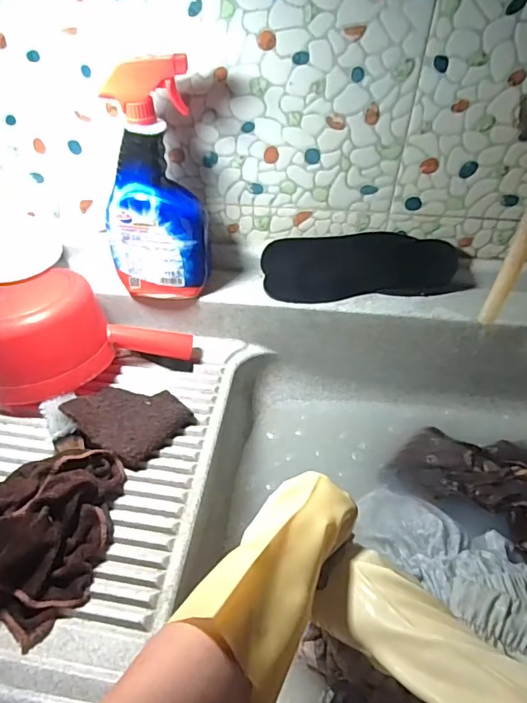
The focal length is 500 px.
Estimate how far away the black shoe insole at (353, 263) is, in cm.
65.1
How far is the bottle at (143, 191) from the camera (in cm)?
58.5
